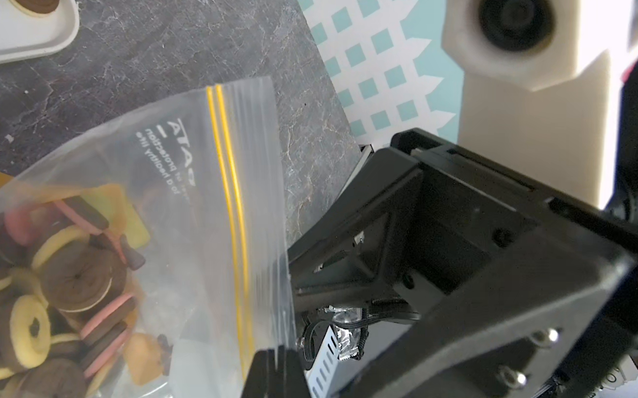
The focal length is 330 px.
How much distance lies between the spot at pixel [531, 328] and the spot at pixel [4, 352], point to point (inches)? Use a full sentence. In the real scene, the spot at pixel [531, 328] and the spot at pixel [4, 352] are separated by 7.3 inches, point to point.
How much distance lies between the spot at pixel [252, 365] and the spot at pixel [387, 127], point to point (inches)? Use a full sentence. In the real scene, the spot at pixel [252, 365] and the spot at pixel [387, 127] are separated by 23.0 inches, point to point.
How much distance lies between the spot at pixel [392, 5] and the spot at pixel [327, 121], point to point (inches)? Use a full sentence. In the real scene, the spot at pixel [392, 5] and the spot at pixel [327, 121] are separated by 7.8 inches, point to point.
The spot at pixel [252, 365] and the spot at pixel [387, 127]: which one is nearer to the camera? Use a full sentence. The spot at pixel [252, 365] and the spot at pixel [387, 127] differ in depth, and the closer of them is the spot at pixel [252, 365].
